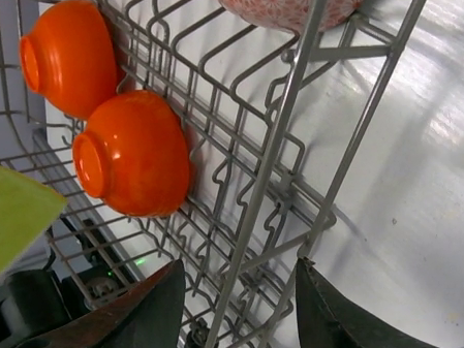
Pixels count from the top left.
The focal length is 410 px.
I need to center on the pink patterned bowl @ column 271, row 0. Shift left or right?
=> right
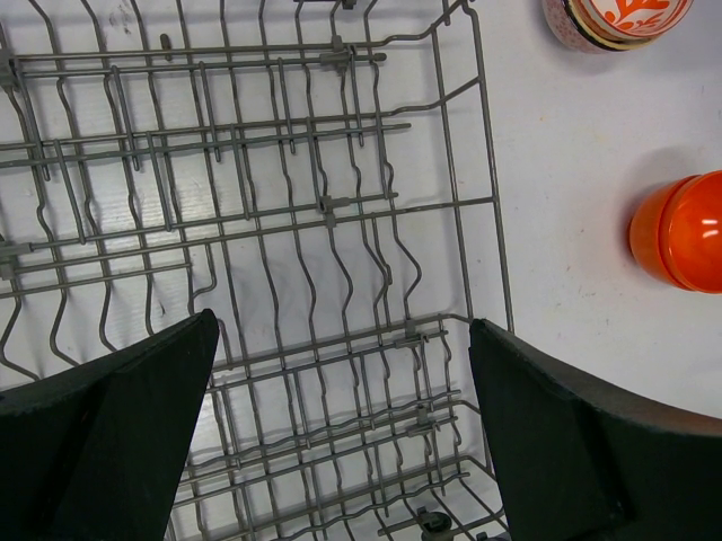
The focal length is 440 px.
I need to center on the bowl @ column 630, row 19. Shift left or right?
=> right
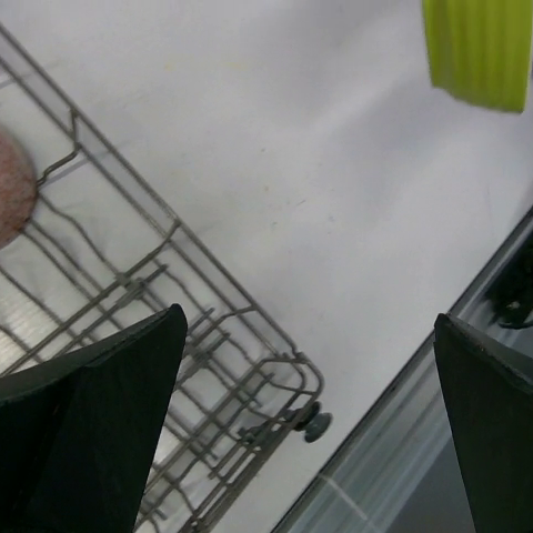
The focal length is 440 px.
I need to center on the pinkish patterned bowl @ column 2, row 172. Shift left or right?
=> left
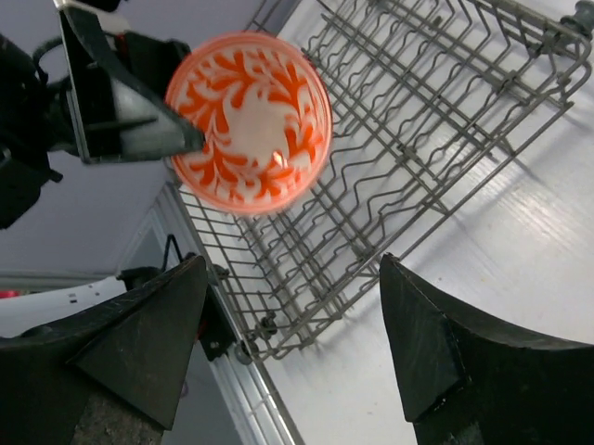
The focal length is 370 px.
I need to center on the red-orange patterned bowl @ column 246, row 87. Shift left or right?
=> left
